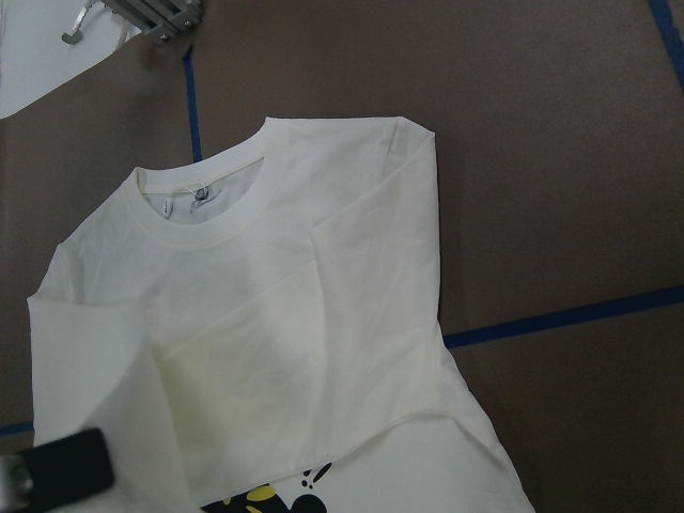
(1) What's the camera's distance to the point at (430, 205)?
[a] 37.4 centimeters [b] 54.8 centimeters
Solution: [a] 37.4 centimeters
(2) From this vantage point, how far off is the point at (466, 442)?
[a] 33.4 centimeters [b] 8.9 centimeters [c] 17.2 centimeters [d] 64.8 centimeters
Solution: [a] 33.4 centimeters
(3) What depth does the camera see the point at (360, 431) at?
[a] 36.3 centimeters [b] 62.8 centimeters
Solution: [a] 36.3 centimeters
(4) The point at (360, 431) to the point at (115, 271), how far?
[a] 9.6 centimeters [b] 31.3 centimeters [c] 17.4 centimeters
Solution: [b] 31.3 centimeters
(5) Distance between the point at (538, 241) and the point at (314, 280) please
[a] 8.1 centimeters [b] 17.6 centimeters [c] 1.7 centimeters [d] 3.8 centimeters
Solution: [b] 17.6 centimeters
